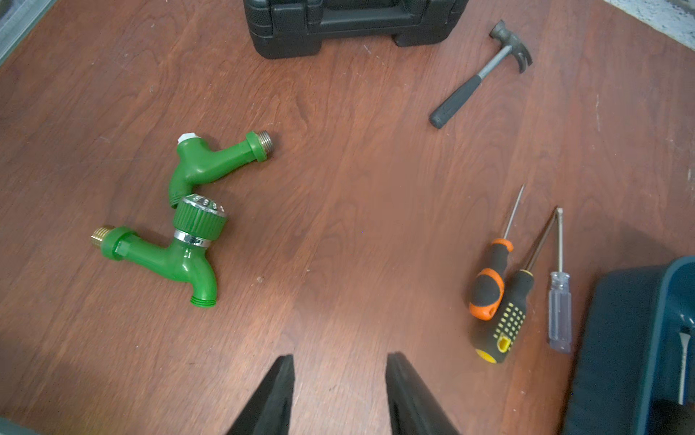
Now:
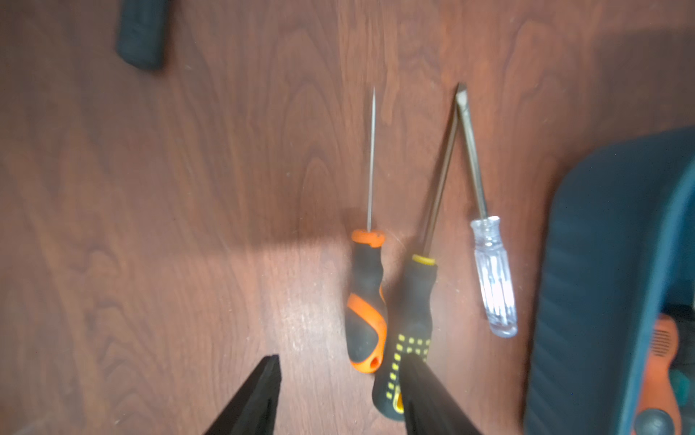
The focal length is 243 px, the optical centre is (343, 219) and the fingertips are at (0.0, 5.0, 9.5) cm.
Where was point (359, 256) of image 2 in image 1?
[496, 251]
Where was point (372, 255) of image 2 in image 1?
[504, 253]
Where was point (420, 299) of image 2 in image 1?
[524, 290]
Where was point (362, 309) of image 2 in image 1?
[494, 275]
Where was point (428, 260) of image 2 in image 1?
[530, 274]
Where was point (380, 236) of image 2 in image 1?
[512, 245]
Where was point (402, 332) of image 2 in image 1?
[512, 301]
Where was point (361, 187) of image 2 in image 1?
[501, 223]
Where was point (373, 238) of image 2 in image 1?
[509, 243]
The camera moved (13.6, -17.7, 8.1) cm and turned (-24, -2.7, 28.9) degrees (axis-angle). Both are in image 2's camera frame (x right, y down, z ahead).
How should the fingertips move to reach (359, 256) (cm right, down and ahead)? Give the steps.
Match in image 1: (496, 251)
Lens distortion: small
With the camera's turn undone = (496, 251) rotated by (24, 2.7, -28.9) degrees = (498, 56)
Disparity in y = 56 − 256 = -200 px
Pixels from centre = 56 − 219 = -163 px
Depth = (focal length × move down − pixels from centre × move ahead) ÷ disparity = (243 × (-17.7) − (-163) × 8.1) ÷ (-200) = (-4301.1 − (-1320.3)) ÷ (-200) = -2980.8 ÷ (-200) = 14.9 cm
Right of the camera ≈ 1.0 cm
Down from the camera ≈ 2.1 cm
Offset = (right, down, depth) − fingertips = (1.0, 2.1, 14.9) − (0.0, 5.0, 9.5) = (1.0, -2.9, 5.4) cm
Is that point where the fingertips would close? no
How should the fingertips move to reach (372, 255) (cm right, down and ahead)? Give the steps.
Match in image 1: (504, 253)
Lens distortion: small
With the camera's turn undone = (504, 253) rotated by (24, 2.7, -28.9) degrees = (507, 53)
Disparity in y = 53 − 255 = -202 px
Pixels from centre = 53 − 219 = -166 px
Depth = (focal length × move down − pixels from centre × move ahead) ÷ disparity = (243 × (-17.7) − (-166) × 8.1) ÷ (-202) = (-4301.1 − (-1344.6)) ÷ (-202) = -2956.5 ÷ (-202) = 14.6 cm
Right of the camera ≈ 1.7 cm
Down from the camera ≈ 2.0 cm
Offset = (right, down, depth) − fingertips = (1.7, 2.0, 14.6) − (0.0, 5.0, 9.5) = (1.7, -3.0, 5.1) cm
Is that point where the fingertips would close? no
